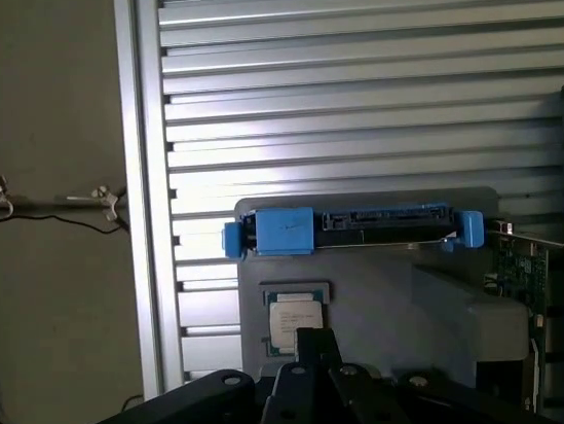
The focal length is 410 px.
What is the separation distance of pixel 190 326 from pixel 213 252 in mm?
68

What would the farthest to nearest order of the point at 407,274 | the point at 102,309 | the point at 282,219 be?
the point at 102,309 > the point at 407,274 > the point at 282,219

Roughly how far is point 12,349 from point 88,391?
277mm

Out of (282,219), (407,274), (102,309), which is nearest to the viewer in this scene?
(282,219)

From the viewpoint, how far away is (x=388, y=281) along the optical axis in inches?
13.06

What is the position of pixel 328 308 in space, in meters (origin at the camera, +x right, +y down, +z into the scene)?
(0.038, 0.080, 0.334)

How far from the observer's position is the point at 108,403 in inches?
48.01

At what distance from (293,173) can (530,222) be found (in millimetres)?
204

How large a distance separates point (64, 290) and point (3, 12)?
86.6 cm

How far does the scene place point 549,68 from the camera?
332 mm

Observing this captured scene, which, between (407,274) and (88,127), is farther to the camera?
(88,127)

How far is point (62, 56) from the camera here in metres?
1.23

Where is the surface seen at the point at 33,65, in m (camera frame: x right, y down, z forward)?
(-0.757, -0.446, 1.236)

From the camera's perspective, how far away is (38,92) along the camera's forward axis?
4.048ft

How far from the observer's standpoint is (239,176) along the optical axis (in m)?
0.34

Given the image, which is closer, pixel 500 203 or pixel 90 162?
pixel 500 203

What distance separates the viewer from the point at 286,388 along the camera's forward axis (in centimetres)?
9.7

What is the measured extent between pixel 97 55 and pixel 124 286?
2.294ft

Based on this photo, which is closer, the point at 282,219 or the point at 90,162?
the point at 282,219

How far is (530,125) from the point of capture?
0.33 m

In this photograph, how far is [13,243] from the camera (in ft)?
4.07

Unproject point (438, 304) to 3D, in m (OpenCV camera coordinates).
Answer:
(0.102, 0.060, 0.260)

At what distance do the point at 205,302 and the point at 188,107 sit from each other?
0.17 metres
